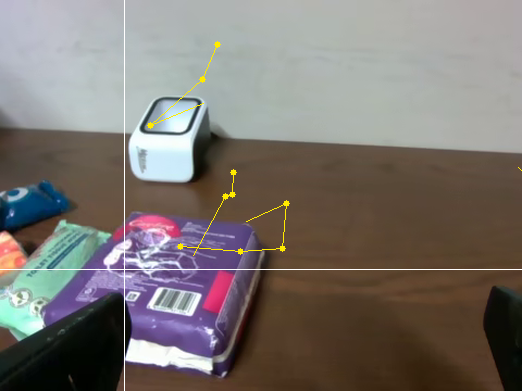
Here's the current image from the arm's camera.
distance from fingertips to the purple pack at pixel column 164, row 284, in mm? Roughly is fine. Something like 181 mm.
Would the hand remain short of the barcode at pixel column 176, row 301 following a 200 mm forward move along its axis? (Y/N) N
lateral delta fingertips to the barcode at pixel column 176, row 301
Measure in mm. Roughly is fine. 84 mm left, roughly.
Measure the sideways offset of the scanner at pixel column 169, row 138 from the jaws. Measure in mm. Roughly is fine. Probably 173 mm left.
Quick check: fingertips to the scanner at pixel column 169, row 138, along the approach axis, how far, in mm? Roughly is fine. I'd say 368 mm.
